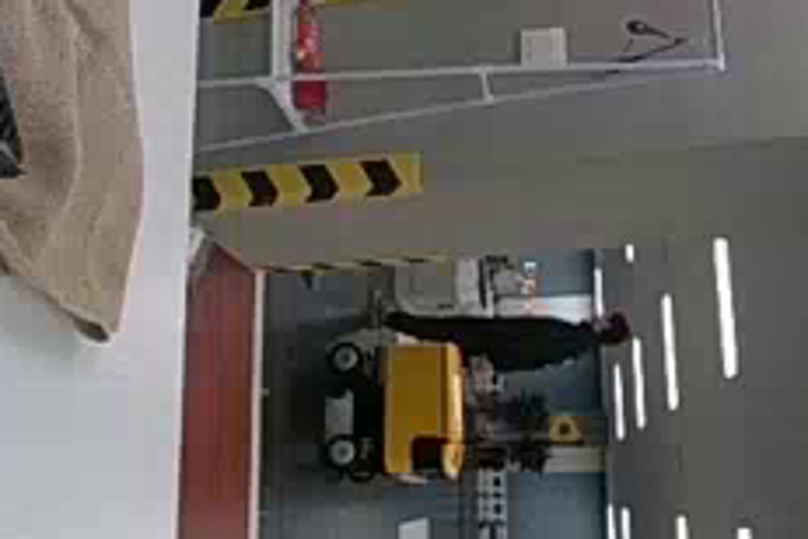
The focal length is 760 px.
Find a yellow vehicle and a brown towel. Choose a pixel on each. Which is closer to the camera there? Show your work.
Yellow vehicle: pixel (397, 407), depth ≈ 415.5 cm
Brown towel: pixel (47, 225), depth ≈ 38.8 cm
Depths: 38.8 < 415.5
Closer: brown towel
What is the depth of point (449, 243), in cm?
272.6
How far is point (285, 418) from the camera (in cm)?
366.8
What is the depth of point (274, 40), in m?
2.013
